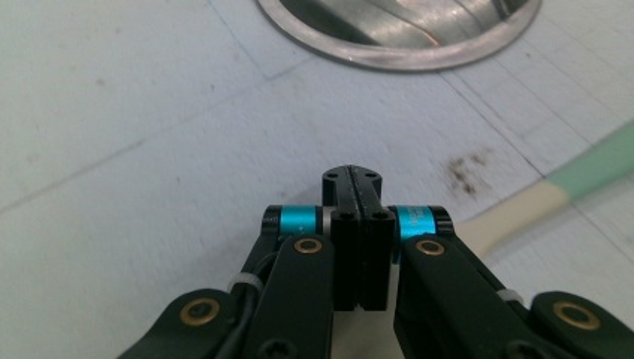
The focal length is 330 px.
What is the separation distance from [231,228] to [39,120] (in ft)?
0.308

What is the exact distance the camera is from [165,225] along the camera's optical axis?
0.363 ft

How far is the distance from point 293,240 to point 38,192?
106 mm

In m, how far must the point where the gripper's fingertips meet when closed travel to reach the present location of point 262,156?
0.035

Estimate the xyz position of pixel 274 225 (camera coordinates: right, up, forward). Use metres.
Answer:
(-0.010, -0.011, 0.079)

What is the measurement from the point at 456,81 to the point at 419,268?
10.3cm

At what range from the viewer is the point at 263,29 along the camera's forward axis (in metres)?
0.151

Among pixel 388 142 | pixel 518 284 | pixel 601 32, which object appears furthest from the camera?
pixel 601 32

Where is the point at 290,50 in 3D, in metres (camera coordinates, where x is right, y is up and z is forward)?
(-0.012, 0.058, 0.145)

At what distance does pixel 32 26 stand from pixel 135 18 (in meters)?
0.047

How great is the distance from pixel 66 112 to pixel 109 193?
1.78 inches

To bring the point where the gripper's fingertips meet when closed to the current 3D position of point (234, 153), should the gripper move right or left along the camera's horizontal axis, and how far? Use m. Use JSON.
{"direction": "left", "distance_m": 0.041}

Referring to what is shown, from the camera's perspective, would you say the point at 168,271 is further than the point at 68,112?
No

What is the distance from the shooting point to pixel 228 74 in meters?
0.139

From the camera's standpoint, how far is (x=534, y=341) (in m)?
0.046

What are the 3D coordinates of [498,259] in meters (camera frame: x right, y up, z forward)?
(0.059, -0.026, 0.105)

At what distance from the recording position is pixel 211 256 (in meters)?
0.106

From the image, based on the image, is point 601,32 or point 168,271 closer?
point 168,271

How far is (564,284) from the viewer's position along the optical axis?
4.00 inches

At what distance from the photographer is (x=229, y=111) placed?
0.429 ft

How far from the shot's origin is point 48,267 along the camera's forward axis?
0.344 ft

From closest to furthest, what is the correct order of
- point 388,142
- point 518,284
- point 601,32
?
point 518,284, point 388,142, point 601,32

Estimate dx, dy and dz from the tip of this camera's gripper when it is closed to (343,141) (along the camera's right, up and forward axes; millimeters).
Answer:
(0, 22, 11)

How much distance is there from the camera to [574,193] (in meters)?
0.115

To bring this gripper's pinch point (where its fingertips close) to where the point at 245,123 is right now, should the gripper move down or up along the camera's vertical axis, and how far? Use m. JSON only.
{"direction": "up", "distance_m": 0.030}

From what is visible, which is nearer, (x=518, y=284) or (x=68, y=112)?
(x=518, y=284)

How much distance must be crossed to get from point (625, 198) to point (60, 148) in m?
0.209
